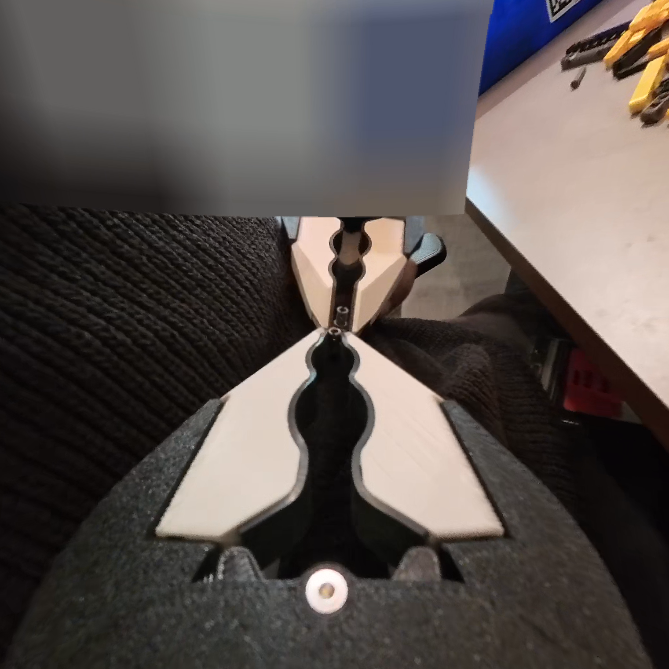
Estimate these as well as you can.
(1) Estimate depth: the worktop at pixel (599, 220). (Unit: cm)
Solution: roughly 18.2 cm
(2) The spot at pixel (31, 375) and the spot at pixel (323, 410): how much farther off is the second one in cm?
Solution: roughly 5.2 cm
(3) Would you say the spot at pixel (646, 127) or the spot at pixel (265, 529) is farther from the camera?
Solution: the spot at pixel (646, 127)
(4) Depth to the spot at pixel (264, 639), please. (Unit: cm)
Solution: roughly 4.3 cm
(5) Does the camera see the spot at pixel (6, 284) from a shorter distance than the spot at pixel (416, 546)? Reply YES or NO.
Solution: NO
